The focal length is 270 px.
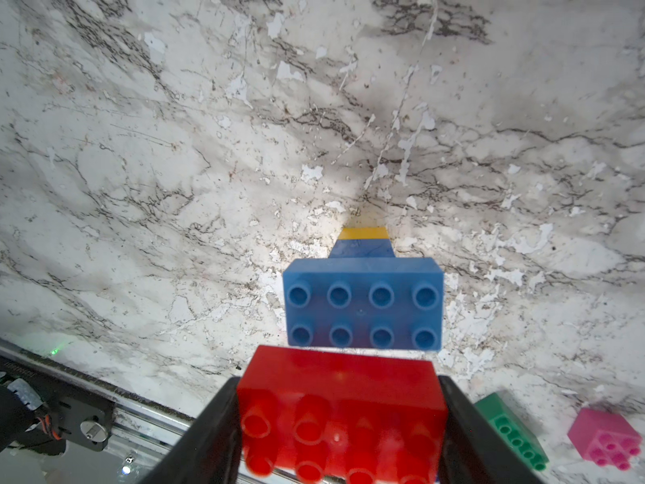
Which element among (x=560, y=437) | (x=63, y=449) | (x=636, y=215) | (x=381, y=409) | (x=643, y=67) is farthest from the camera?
(x=63, y=449)

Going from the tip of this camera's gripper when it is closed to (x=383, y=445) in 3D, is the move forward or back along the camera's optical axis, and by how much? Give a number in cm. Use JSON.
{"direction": "back", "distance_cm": 1.9}

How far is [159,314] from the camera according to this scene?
0.254 m

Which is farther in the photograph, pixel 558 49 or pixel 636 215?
pixel 636 215

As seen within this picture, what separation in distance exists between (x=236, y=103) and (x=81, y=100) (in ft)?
0.381

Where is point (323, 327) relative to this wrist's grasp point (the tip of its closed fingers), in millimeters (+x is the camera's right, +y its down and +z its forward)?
(-3, -22, 2)

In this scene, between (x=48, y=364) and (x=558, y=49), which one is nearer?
(x=558, y=49)

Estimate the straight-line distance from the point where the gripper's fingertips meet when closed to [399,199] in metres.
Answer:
0.131

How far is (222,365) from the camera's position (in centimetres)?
26.4

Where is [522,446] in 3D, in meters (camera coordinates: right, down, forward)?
(0.165, 0.157, 0.219)

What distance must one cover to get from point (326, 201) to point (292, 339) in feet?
0.380

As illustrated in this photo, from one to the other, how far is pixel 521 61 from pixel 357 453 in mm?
201

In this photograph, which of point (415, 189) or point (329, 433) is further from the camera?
point (415, 189)

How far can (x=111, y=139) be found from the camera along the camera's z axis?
206 mm

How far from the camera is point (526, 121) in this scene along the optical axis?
6.36 inches

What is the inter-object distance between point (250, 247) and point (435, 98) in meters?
0.162

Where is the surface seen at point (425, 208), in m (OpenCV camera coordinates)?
(0.072, -0.022, 0.188)

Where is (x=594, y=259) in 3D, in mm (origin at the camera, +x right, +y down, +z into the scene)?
(188, 11, 181)

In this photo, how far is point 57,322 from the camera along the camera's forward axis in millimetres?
277

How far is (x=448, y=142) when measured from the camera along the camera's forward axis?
0.564 feet

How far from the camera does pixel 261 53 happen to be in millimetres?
172

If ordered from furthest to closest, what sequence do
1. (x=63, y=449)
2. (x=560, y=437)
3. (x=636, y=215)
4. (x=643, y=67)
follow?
(x=63, y=449) > (x=560, y=437) > (x=636, y=215) > (x=643, y=67)

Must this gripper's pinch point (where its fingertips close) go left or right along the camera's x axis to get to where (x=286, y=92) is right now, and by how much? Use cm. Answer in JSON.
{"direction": "left", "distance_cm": 2.7}

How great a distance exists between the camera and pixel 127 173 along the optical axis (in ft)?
0.697

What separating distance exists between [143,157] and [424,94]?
0.665 ft

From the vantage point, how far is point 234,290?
0.765 ft

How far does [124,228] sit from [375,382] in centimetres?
23.9
